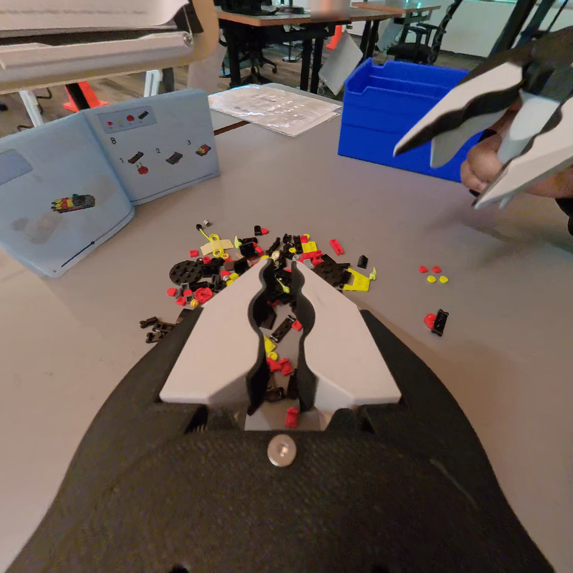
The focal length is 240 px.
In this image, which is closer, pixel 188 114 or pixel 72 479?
pixel 72 479

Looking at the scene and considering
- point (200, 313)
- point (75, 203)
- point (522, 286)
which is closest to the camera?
point (200, 313)

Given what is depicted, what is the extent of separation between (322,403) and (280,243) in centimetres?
22.8

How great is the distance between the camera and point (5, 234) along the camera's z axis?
0.668 ft

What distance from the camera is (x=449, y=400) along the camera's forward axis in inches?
2.51

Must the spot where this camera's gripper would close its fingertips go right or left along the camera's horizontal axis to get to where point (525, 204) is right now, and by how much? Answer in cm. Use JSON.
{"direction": "right", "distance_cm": 35.9}

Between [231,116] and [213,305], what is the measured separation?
57.9cm

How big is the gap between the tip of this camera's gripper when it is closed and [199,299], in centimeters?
11.2

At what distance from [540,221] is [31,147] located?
1.926 feet

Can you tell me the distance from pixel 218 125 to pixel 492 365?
22.83 inches

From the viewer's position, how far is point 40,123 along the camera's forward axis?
0.269 metres

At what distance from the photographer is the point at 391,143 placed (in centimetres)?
38.6

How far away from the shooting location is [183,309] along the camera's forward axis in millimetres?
222

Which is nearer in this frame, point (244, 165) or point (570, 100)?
point (570, 100)

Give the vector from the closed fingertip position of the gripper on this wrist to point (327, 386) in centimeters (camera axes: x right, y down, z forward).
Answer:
(1.1, 4.3, -8.5)

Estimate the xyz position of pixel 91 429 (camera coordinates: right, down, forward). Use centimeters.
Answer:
(-5.1, 3.8, 6.4)

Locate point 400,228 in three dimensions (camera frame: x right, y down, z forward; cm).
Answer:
(14.9, -7.6, 31.3)

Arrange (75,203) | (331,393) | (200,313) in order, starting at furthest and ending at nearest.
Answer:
(75,203) → (200,313) → (331,393)

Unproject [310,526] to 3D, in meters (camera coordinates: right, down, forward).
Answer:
(0.004, 0.041, 0.041)

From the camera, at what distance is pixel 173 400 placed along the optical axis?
0.064 metres

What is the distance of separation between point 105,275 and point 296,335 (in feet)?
0.656

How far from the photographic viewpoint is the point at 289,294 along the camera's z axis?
0.759 ft

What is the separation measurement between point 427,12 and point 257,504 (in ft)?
18.324

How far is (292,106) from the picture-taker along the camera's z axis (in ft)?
1.905

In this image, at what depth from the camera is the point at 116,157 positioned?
271 millimetres

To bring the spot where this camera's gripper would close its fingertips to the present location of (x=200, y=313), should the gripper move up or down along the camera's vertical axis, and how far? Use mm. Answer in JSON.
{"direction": "down", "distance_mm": 25}

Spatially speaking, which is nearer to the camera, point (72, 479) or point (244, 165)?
point (72, 479)
